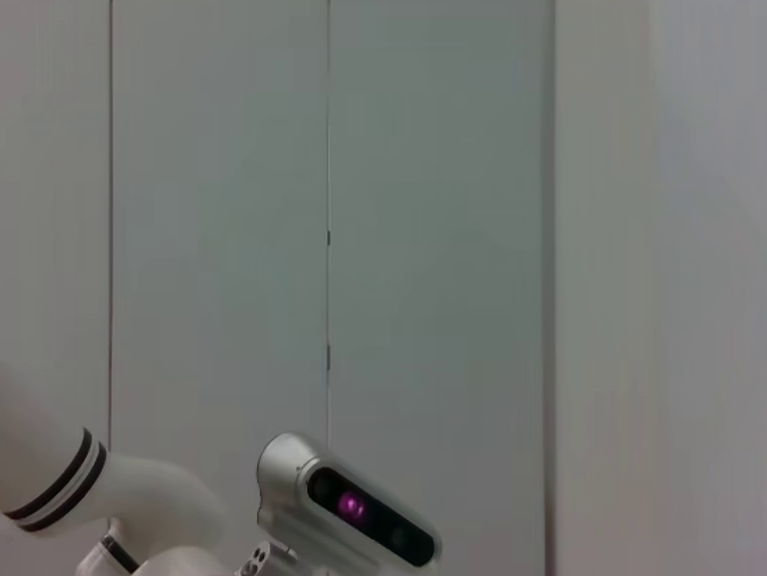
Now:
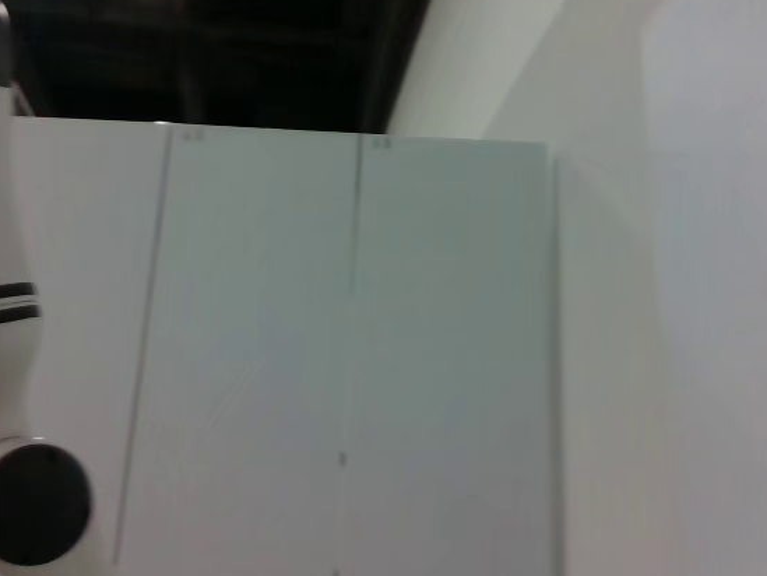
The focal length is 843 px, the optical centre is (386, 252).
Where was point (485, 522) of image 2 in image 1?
[472, 296]
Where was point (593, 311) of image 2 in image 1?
[587, 75]
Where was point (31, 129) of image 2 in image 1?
out of view
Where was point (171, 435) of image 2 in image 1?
[148, 221]
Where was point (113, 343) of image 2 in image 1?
[78, 128]
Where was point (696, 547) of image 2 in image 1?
[677, 318]
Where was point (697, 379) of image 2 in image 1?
[690, 145]
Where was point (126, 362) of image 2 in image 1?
[94, 148]
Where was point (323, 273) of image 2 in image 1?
[296, 44]
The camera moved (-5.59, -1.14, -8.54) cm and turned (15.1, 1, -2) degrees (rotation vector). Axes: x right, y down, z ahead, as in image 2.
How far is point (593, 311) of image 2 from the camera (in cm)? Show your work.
In image 1: (587, 75)
Lens distortion: small
Without the rotation = (587, 75) rotated by (-15.1, -1, 2) degrees = (570, 307)
Shift in x = 570 - 593 = -23 px
Pixels from centre = 570 - 386 = 184 px
Depth = (focal length * move right - pixels from centre * move ahead) / shift = (843 * (-5.59) - 184 * (-8.54)) / (-23) = (-4712.37 - (-1571.36)) / (-23) = -3141.01 / (-23) = 136.6 cm
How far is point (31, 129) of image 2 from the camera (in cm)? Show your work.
In image 1: out of view, so can't triangulate
Estimated depth ≈ 162.8 cm
